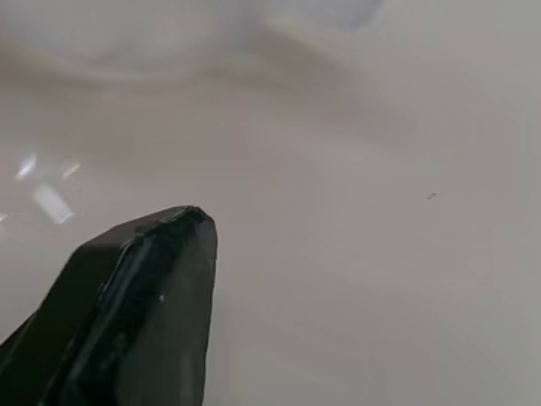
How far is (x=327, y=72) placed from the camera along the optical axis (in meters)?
0.174

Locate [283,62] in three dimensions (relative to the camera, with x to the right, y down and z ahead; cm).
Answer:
(0.4, -4.2, 17.3)

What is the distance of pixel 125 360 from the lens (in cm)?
6.5

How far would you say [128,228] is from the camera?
0.083 meters

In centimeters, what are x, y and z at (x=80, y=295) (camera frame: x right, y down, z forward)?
(-2.1, 1.0, 6.8)

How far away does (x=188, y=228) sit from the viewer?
8.6cm

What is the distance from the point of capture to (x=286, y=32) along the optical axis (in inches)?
6.89

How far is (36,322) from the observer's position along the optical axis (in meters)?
0.066

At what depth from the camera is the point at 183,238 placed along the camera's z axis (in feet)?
0.272

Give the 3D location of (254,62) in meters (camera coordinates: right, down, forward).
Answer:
(-0.004, -0.041, 0.171)

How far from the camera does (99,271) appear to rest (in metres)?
0.070

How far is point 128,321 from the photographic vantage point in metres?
0.067
